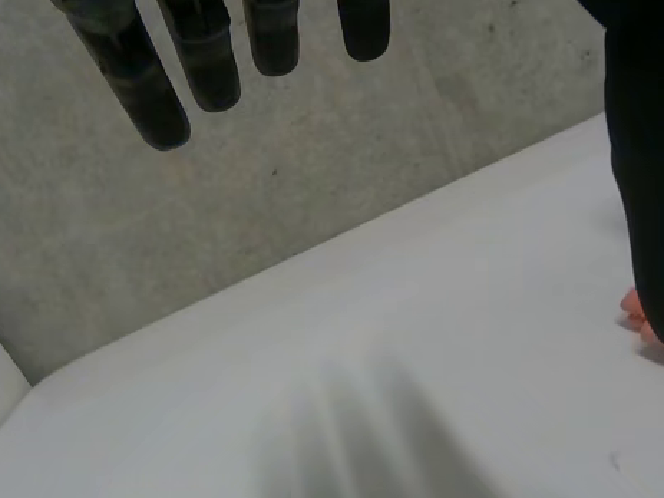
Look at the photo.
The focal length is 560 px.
Estimate depth: the surface at (x=190, y=247).
[A] 1.43 meters
[B] 0.67 meters
=> [B] 0.67 meters
how far apart the surface at (x=518, y=208) and the surface at (x=190, y=247)
[A] 0.38 meters
[B] 0.26 meters
[C] 0.54 meters
=> [A] 0.38 meters
From the camera, how far is the surface at (x=238, y=142)?
[A] 0.66 meters
[B] 1.42 meters
=> [A] 0.66 meters
Next: depth of the surface at (x=91, y=343) minus depth of the surface at (x=502, y=447).
[A] 0.43 meters
[B] 0.92 meters
=> [A] 0.43 meters
i need the depth for the surface at (x=211, y=448)
[A] 0.35 meters
[B] 0.09 meters
[C] 0.18 meters
=> [A] 0.35 meters
From where the camera stands, is the surface at (x=27, y=317) or the surface at (x=518, y=208) closer?
[A] the surface at (x=518, y=208)
[B] the surface at (x=27, y=317)
=> [A] the surface at (x=518, y=208)
